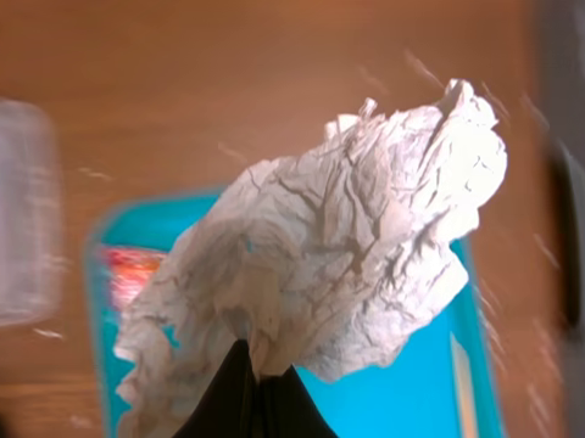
Quick sanity check: the spot at pixel column 290, row 127 more than 60 cm out from the camera?
A. No
B. Yes
A
What's the camera depth reading for the spot at pixel column 486, row 91?
A. 37.1 cm
B. 70.2 cm
A
In this picture, how far from the camera is the spot at pixel column 583, row 48?
A. 15.5 cm
B. 73.2 cm
C. 7.2 cm
D. 33.7 cm
D
What's the depth to the spot at pixel column 561, row 279?
A. 35.6 cm
B. 112.7 cm
C. 63.4 cm
D. 200.6 cm
A
Please tell me the depth of the spot at pixel column 363, row 102 as seen from the camera.
A. 17.8 cm
B. 36.2 cm
C. 25.4 cm
B
